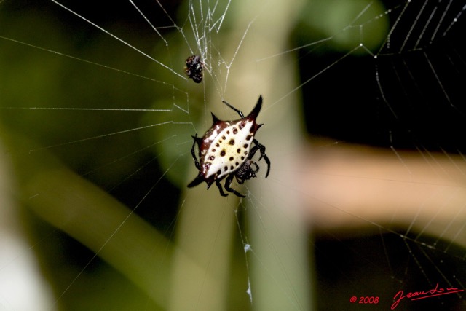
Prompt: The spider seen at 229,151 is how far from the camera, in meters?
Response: I'd say 0.06 metres.

